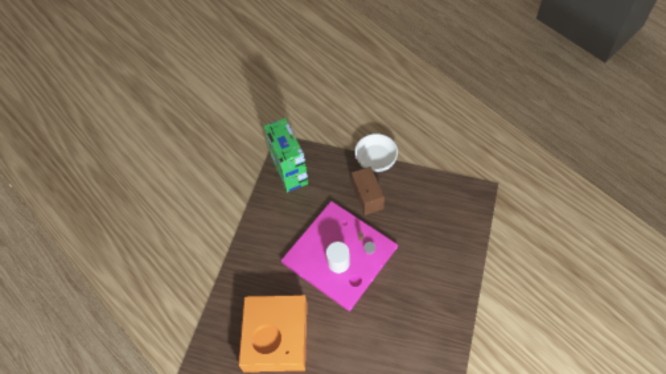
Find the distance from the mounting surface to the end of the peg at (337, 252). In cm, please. 3.9 centimeters
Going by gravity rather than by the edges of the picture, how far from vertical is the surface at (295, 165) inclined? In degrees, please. 0 degrees
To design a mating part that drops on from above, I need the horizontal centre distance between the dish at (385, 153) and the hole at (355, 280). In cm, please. 23.1 centimeters
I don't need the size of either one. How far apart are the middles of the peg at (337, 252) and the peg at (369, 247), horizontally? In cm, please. 5.3 centimeters
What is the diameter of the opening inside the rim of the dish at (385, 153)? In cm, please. 6.9 centimeters
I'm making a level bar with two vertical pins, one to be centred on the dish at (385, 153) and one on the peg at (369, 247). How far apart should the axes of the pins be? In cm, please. 17.8 centimeters
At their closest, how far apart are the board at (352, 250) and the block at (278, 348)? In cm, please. 2.8 centimeters
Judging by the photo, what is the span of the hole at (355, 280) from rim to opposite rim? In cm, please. 2.0 centimeters
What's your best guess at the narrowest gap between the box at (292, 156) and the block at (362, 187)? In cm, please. 7.4 centimeters
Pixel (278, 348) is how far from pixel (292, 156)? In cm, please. 28.6 centimeters
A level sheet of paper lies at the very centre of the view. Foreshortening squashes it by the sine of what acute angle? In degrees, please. 61 degrees
